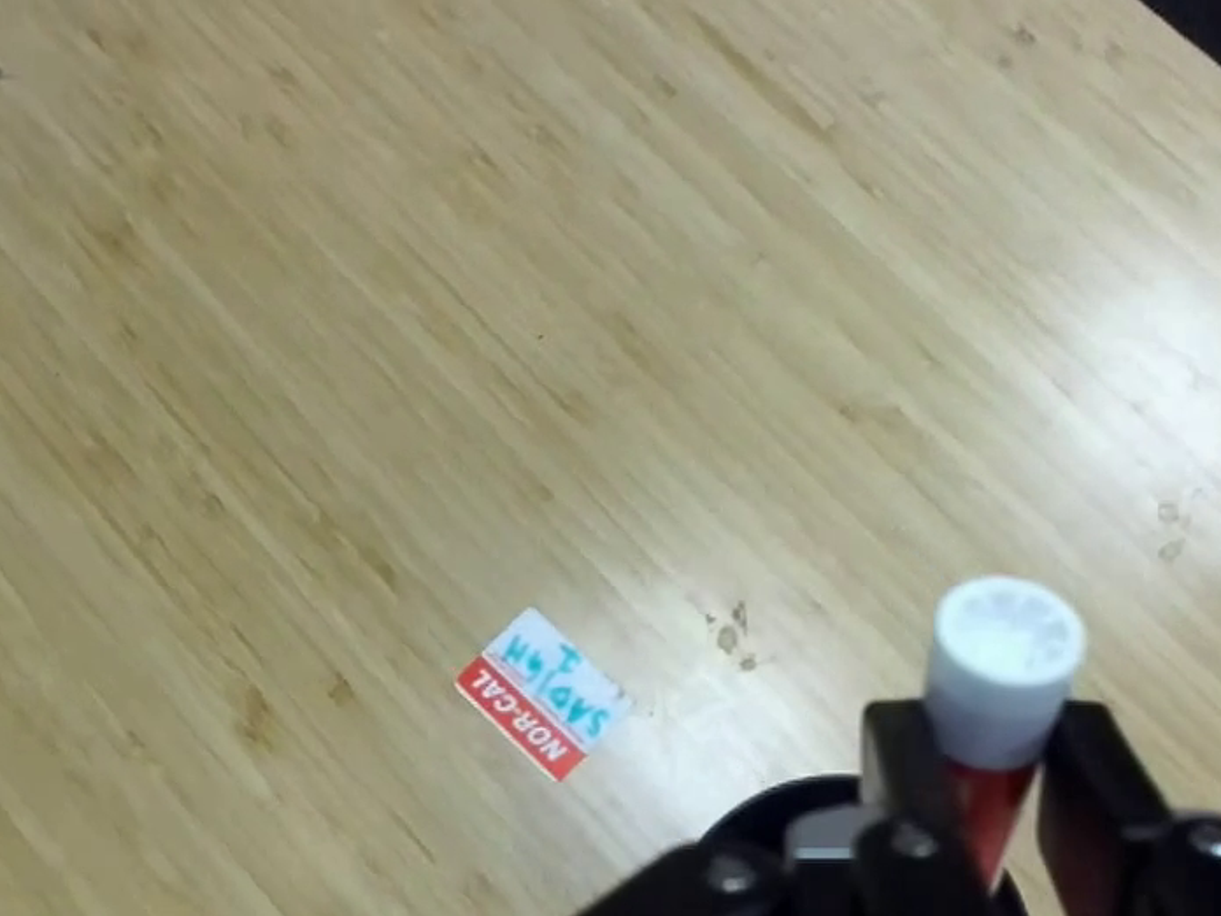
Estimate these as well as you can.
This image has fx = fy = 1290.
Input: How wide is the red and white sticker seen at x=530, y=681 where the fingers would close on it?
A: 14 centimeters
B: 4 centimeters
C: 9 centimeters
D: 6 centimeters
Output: B: 4 centimeters
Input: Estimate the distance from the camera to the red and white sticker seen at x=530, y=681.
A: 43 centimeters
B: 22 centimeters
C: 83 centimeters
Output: A: 43 centimeters
